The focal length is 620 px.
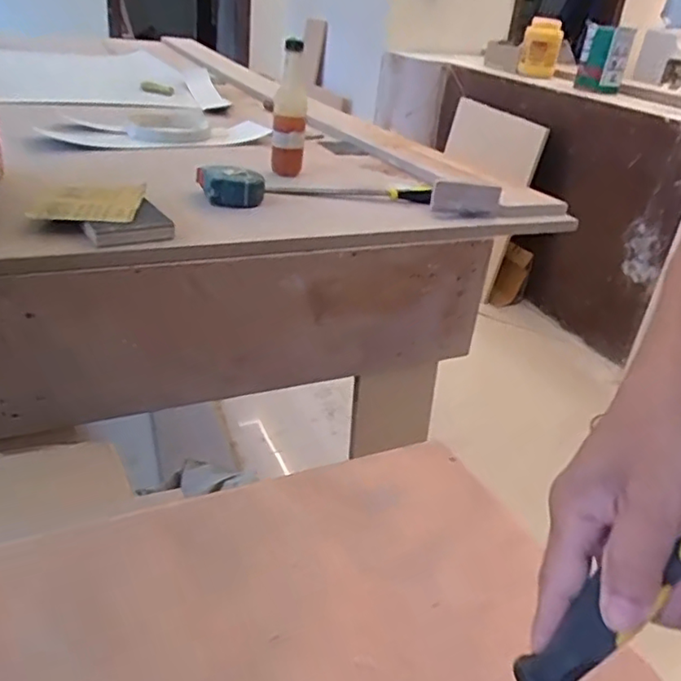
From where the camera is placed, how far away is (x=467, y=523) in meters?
0.59

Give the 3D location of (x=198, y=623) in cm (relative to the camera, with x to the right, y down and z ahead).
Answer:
(-10.7, 21.3, 46.6)

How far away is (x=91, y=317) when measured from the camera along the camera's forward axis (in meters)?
0.71

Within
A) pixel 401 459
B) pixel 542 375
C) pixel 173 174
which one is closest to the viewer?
pixel 401 459

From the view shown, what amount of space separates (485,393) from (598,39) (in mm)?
1361

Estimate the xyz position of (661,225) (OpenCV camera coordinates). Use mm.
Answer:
(1028, -369, 1979)

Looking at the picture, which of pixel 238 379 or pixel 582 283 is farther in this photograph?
pixel 582 283

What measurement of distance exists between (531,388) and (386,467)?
5.859ft

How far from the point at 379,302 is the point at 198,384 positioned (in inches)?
11.29

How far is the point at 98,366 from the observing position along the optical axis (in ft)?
2.46

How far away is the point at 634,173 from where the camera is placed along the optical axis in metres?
2.11

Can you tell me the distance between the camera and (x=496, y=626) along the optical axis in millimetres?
481

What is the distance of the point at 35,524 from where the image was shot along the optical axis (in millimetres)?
520

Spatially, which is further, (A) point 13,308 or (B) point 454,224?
(B) point 454,224

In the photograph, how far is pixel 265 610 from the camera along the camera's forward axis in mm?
482

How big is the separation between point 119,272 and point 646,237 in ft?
6.09

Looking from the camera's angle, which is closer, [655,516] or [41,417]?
[655,516]

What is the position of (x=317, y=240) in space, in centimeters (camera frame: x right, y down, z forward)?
(-3.0, -13.0, 80.5)

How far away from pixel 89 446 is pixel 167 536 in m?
0.18

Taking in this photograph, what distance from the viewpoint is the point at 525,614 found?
48.9 centimetres

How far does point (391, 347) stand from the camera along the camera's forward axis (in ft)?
3.17

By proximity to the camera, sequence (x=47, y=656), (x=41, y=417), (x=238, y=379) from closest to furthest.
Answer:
(x=47, y=656)
(x=41, y=417)
(x=238, y=379)

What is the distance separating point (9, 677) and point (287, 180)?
80.1 centimetres
